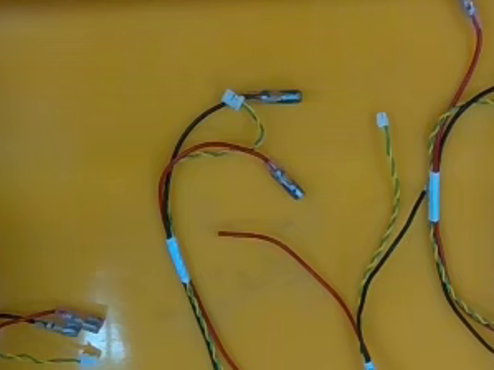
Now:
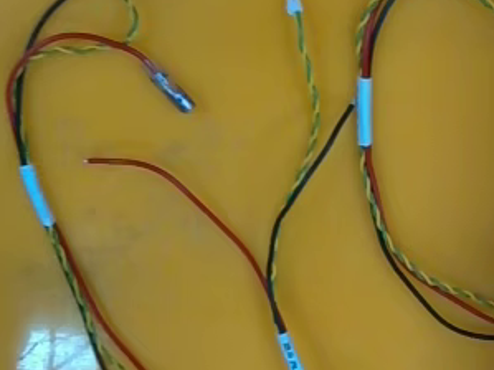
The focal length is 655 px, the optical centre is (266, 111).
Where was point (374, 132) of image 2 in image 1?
[441, 211]
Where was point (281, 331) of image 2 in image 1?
[367, 360]
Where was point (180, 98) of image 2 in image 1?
[294, 189]
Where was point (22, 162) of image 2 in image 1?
[167, 236]
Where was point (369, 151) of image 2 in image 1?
[437, 225]
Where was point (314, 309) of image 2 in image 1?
[392, 342]
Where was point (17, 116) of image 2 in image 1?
[165, 201]
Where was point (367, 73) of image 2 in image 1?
[437, 168]
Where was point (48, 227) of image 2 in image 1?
[186, 283]
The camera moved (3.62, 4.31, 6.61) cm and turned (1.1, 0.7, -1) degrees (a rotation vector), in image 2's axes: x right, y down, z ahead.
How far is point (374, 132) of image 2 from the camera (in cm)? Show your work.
In image 1: (441, 211)
Lens distortion: small
With the camera's turn undone = (441, 211) rotated by (-1.1, -0.7, 1) degrees = (431, 227)
Parallax in y = 227 - 132 = 95 px
Pixels from centre = 227 - 111 = 116 px
Depth = (focal length * move down - pixels from centre * move ahead) / parallax = (655 * 4.31 - 116 * 6.61) / 95 = (2823.05 - 766.76) / 95 = 2056.29 / 95 = 21.6 cm
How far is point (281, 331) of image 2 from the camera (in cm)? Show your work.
In image 1: (367, 360)
Lens distortion: small
With the camera's turn undone = (367, 360) rotated by (-1.1, -0.7, 1) degrees = (355, 376)
Parallax in x = 355 - 281 = 74 px
Pixels from centre = 355 - 266 = 89 px
Depth = (focal length * move right - pixels from centre * move ahead) / parallax = (655 * 3.62 - 89 * 6.61) / 74 = (2371.1 - 588.29) / 74 = 1782.81 / 74 = 24.1 cm
